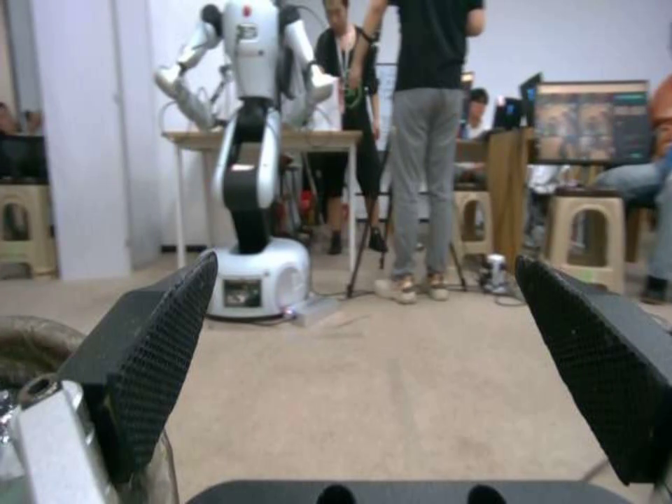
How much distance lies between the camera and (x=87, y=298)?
164.1cm

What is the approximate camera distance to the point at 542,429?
0.840 m

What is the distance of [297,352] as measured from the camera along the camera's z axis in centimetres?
117.1

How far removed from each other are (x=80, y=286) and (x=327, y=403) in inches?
62.66

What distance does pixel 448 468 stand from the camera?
28.72 inches

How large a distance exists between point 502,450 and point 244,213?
110.3 centimetres

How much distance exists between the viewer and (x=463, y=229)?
82.87 inches

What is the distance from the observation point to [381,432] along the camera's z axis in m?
0.819

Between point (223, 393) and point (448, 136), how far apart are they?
3.739 ft

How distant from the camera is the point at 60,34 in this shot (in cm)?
175.1

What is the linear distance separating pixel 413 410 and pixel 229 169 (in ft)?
3.235

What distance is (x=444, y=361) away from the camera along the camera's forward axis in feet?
3.692

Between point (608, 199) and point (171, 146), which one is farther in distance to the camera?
point (171, 146)

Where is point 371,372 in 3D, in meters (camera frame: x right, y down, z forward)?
(0.105, 0.279, 1.064)

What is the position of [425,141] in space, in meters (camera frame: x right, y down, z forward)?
(0.374, -0.352, 1.447)

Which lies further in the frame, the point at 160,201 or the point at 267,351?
the point at 160,201

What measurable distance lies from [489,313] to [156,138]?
2.206 metres

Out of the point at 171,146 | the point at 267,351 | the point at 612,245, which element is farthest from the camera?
the point at 171,146

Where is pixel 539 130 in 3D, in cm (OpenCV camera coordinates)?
(96.7, -43.7, 163.3)

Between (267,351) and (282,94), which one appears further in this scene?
(282,94)

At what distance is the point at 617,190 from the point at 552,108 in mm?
474

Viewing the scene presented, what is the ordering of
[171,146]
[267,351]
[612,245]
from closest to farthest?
[267,351] → [612,245] → [171,146]

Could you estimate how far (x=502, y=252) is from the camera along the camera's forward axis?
1.906 meters
